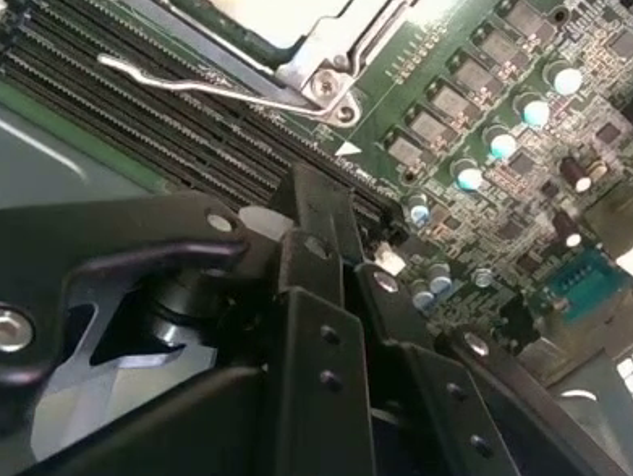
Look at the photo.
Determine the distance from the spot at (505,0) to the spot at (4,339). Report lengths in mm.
173 mm.
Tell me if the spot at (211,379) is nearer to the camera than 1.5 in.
No.
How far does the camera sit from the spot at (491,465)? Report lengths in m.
0.082 m.
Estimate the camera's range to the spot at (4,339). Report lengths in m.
0.066 m.
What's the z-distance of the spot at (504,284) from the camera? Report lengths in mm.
251 mm.
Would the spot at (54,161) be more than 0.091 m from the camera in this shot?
Yes.
